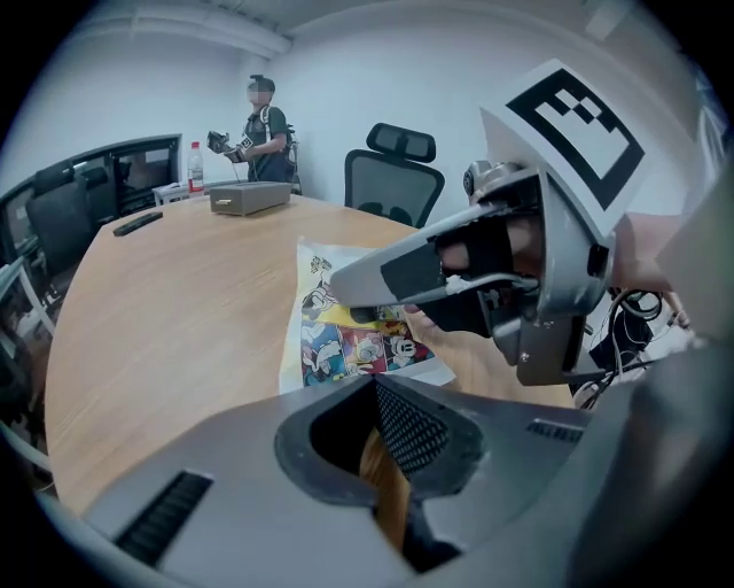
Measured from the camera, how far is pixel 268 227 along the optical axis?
317mm

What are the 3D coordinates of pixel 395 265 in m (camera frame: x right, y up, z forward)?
(0.013, 0.013, 0.086)

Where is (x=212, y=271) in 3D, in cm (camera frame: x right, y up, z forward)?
(-19.3, 2.5, 17.0)

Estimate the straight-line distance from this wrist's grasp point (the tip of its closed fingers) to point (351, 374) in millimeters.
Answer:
21

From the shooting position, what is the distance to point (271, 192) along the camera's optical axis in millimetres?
427

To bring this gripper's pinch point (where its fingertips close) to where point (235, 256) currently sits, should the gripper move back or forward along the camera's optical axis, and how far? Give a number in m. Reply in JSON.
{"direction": "forward", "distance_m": 0.097}

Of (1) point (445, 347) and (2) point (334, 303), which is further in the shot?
(1) point (445, 347)

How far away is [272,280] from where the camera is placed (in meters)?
0.182

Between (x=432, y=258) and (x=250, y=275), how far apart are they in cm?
20.1

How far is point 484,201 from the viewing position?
0.211 feet

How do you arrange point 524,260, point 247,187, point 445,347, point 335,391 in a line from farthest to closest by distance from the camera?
point 247,187 > point 445,347 > point 335,391 > point 524,260

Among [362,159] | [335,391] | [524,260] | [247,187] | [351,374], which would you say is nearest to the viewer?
[524,260]

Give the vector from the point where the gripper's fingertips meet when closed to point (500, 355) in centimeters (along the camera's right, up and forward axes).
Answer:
(13.5, -1.7, 4.7)

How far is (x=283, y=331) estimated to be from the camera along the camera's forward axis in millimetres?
132

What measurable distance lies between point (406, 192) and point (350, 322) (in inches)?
36.04

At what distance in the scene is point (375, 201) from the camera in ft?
2.781

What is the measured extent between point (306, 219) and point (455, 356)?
42.4 centimetres

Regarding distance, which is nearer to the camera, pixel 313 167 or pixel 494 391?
pixel 494 391

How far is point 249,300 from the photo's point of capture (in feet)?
0.492

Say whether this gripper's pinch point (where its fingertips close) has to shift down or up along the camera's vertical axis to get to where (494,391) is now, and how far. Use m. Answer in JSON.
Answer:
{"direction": "down", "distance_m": 0.033}

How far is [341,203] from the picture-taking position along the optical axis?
1496mm

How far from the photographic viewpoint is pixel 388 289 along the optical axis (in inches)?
3.62

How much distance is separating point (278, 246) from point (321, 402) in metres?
0.254

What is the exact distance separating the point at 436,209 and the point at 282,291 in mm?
1321

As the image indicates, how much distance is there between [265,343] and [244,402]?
0.046 metres

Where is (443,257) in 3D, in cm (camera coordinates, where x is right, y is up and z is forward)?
(3.5, 1.6, 7.7)

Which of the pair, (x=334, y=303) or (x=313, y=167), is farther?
(x=313, y=167)
